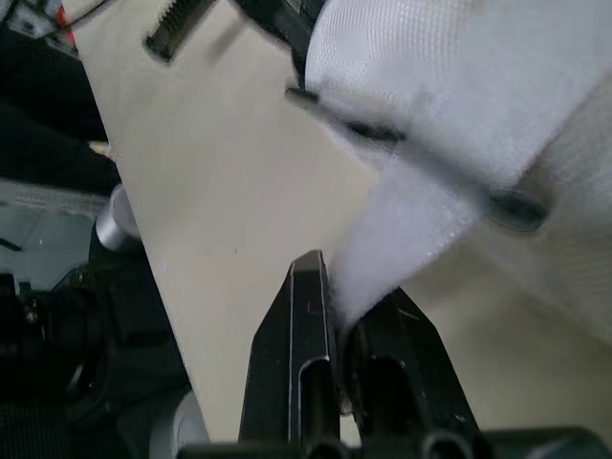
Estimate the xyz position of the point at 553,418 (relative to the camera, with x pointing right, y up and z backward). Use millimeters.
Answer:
(62, -47, -93)

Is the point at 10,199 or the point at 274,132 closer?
the point at 274,132

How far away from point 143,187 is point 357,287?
0.564ft

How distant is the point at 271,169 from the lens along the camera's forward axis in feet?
0.52

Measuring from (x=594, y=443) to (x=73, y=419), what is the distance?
0.32 metres

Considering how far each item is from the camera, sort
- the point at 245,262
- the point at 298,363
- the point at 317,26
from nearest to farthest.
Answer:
the point at 298,363
the point at 317,26
the point at 245,262

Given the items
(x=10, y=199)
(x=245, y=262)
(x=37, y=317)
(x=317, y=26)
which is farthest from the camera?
(x=10, y=199)

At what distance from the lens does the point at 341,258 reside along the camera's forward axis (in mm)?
76

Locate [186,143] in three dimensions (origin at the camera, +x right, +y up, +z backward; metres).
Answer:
(-0.064, 0.047, -0.192)

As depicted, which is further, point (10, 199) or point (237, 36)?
point (10, 199)

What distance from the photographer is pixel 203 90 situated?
19.3cm

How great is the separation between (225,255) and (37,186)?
702 millimetres

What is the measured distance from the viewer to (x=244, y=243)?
160 mm

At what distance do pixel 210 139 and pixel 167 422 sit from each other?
0.22m

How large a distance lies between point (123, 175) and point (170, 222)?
5.6 cm

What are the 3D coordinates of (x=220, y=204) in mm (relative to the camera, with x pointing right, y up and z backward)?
(-41, 14, -172)

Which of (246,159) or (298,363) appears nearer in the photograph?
(298,363)

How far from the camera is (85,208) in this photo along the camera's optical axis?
77.1 cm

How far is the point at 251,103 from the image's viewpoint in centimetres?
17.3

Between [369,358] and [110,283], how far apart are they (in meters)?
0.30

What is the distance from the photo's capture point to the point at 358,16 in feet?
0.31

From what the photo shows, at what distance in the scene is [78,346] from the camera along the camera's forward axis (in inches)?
10.07

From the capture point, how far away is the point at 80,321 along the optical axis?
0.26 metres
